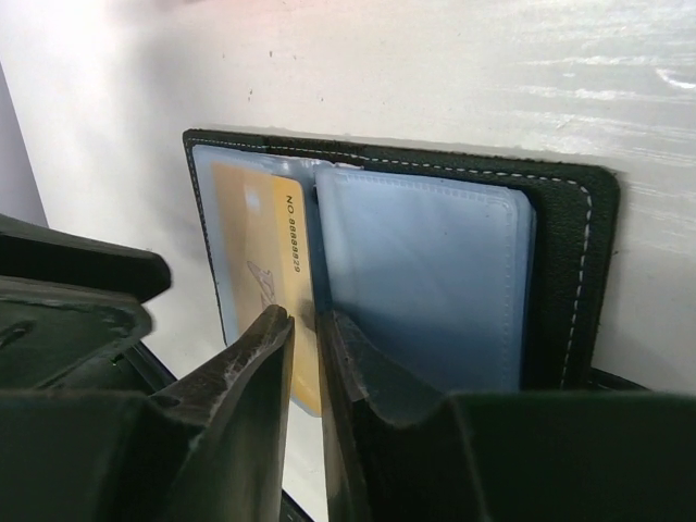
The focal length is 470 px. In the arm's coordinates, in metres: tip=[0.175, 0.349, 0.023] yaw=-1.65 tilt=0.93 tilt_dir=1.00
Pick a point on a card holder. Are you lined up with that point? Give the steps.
Card holder: at (572, 190)
Going straight down, the gripper lands at: (318, 310)
Offset right in the picture ≈ 0.063 m
Offset up in the picture ≈ 0.056 m
Picture right, in the arm's axes = (cos(yaw), sin(yaw)) = (cos(-1.65), sin(-1.65)) = (-0.079, -0.997)
Picture up, in the arm's axes = (-sin(yaw), cos(yaw)) = (0.997, -0.079)
Move = offset right * picture right + offset up * picture up = 0.063 * (-0.079, -0.997) + 0.056 * (0.997, -0.079) = (0.051, -0.067) m
Target = tip + move = (0.175, 0.349) + (0.051, -0.067) = (0.226, 0.282) m
Distance to move = sqrt(0.051^2 + (-0.067)^2) = 0.084 m
Lined up (within 0.02 m)? 0.084 >= 0.02, so no
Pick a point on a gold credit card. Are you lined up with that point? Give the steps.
Gold credit card: at (261, 198)
Going straight down, the gripper lands at: (318, 310)
Offset right in the picture ≈ -0.030 m
Offset up in the picture ≈ 0.030 m
Picture right, in the arm's axes = (cos(yaw), sin(yaw)) = (cos(-1.65), sin(-1.65)) = (-0.079, -0.997)
Picture up, in the arm's axes = (-sin(yaw), cos(yaw)) = (0.997, -0.079)
Move = offset right * picture right + offset up * picture up = -0.030 * (-0.079, -0.997) + 0.030 * (0.997, -0.079) = (0.032, 0.028) m
Target = tip + move = (0.175, 0.349) + (0.032, 0.028) = (0.207, 0.377) m
Distance to move = sqrt(0.032^2 + 0.028^2) = 0.043 m
Lined up (within 0.02 m)? 0.043 >= 0.02, so no
